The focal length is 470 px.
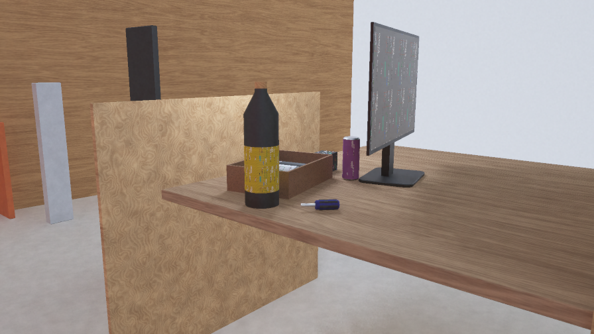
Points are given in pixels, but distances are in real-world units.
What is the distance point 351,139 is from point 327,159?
0.319 feet

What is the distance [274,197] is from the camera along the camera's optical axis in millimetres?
1191

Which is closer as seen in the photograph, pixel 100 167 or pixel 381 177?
pixel 381 177

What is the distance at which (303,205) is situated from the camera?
3.808ft

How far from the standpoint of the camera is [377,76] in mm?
1255

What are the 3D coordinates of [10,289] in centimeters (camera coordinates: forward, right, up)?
(248.2, -150.2, -64.6)

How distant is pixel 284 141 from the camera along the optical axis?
2277mm

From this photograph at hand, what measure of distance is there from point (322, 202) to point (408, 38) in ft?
2.25

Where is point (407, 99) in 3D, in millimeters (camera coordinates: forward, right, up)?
(1589, 371, 228)

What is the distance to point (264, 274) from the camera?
2.29 m

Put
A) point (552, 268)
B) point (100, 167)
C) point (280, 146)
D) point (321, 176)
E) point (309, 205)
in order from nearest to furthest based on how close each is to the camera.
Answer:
1. point (552, 268)
2. point (309, 205)
3. point (321, 176)
4. point (100, 167)
5. point (280, 146)

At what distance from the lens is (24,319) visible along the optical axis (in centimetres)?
219.3

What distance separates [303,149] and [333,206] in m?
1.25

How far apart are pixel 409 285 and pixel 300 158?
133.4 cm

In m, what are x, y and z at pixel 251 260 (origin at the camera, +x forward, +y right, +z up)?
(2.211, -0.212, -0.439)

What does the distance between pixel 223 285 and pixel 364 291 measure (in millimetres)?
792

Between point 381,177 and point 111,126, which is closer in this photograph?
point 381,177

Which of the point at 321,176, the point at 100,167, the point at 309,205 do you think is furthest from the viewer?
the point at 100,167

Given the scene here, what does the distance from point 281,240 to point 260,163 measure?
1259 mm

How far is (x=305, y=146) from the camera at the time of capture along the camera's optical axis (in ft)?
7.88

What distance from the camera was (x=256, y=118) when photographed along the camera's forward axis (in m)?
1.14

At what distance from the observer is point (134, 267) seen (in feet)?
5.70

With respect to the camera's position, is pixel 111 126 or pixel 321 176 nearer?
pixel 321 176
